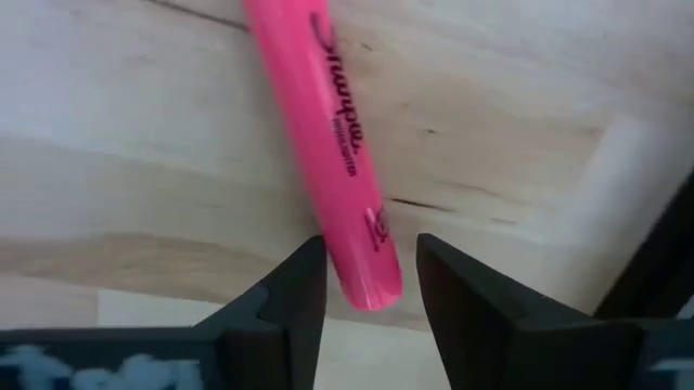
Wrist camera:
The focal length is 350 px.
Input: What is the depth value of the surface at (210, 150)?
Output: I'd estimate 0.086 m.
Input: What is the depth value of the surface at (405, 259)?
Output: I'd estimate 0.106 m.
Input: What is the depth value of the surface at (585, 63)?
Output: I'd estimate 0.086 m.
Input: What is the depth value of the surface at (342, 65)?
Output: I'd estimate 0.074 m.
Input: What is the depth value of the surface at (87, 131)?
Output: I'd estimate 0.081 m.
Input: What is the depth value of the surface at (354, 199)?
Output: I'd estimate 0.081 m.
